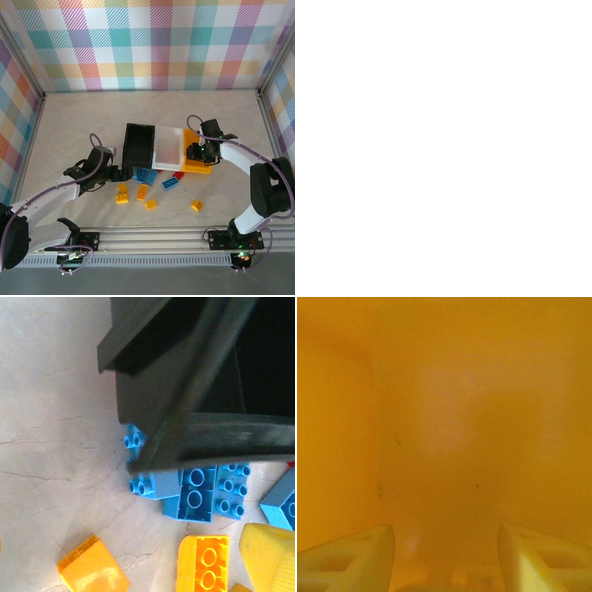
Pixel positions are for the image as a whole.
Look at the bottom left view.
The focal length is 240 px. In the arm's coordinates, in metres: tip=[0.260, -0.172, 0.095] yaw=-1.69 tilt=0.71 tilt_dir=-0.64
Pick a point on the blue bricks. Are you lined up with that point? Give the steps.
Blue bricks: pixel (195, 493)
Spot straight below the gripper: (73, 512)
Gap right in the picture: about 0.085 m
Gap up in the picture: about 0.010 m
Picture right, in the arm's axes = (cos(yaw), sin(yaw)) = (cos(-1.69), sin(-1.69)) = (-0.119, -0.993)
Picture up, in the arm's axes = (-sin(yaw), cos(yaw)) = (0.993, -0.119)
Move = gap right * picture right + gap up * picture up = 0.085 * (-0.119, -0.993) + 0.010 * (0.993, -0.119) = (0.000, -0.086) m
New position = tip + move = (0.260, -0.172) + (0.000, -0.086) = (0.260, -0.258) m
Distance to move = sqrt(0.000^2 + (-0.086)^2) = 0.086 m
Lined up (within 0.02 m)? 0.086 >= 0.02, so no
